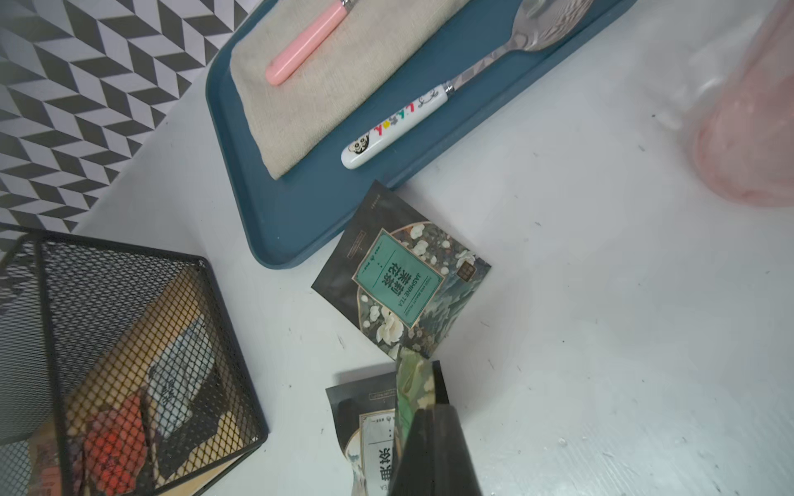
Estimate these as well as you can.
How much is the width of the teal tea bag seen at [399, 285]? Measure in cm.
around 9.2 centimeters

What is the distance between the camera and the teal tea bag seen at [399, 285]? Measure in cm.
around 17.7 centimeters

